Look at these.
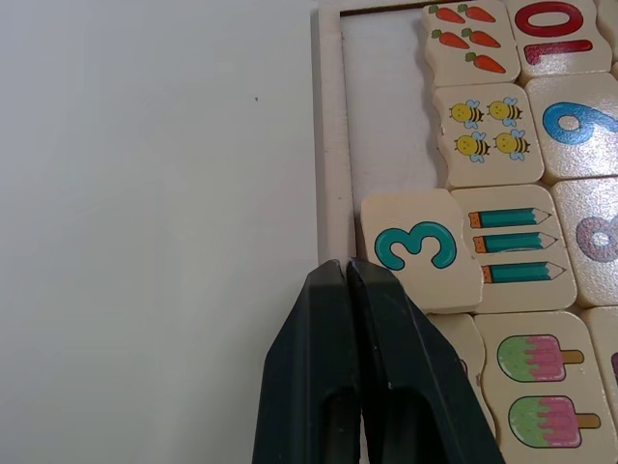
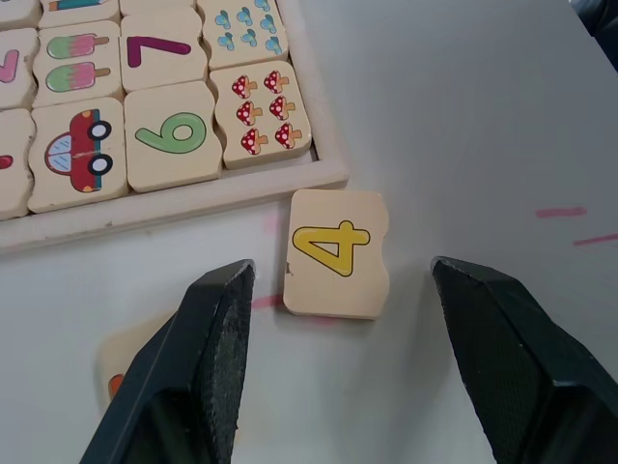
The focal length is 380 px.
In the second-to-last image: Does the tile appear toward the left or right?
right
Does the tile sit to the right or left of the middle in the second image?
left
